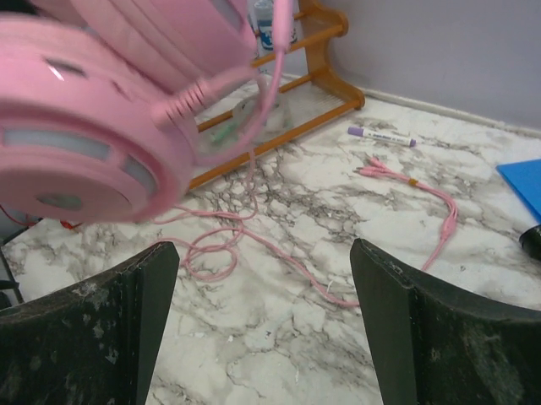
On which side of the pink headphones located at (98, 131), right or left as the camera sees it, should a brace go so it doesn't tip when the gripper pulls it sideways?
Right.
If the robot kept only the left half of the image, would the pink headphones located at (98, 131) still be visible?
Yes.
